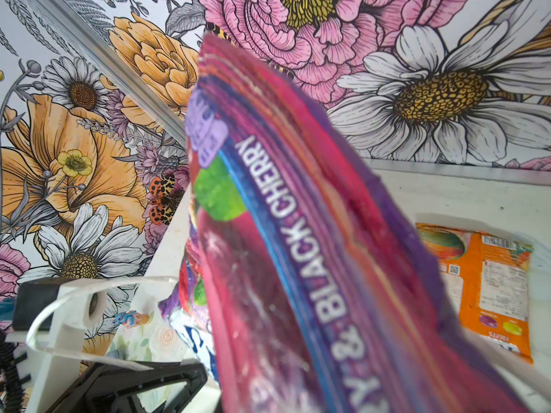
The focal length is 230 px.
From the viewpoint of this photo, point (511, 184) is 0.37 m away.
From the viewpoint of this photo, point (122, 262) is 0.64 m away.
Comparing how far point (141, 391) and point (86, 265) are from the camera, the nearer is point (141, 391).
Point (72, 286) appears at a camera distance of 0.16 m.
The estimated depth of point (461, 252) from the camera is 0.33 m.
